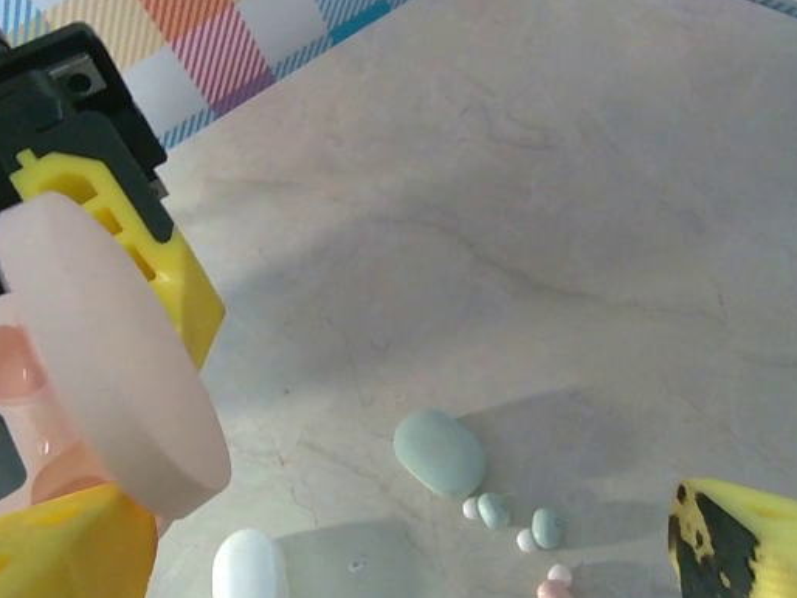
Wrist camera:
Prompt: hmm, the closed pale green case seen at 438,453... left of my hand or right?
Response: right

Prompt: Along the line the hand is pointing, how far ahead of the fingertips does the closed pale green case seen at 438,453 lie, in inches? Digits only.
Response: 8

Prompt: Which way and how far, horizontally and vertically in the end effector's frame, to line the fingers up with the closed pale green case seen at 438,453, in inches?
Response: right by 1, then down by 7

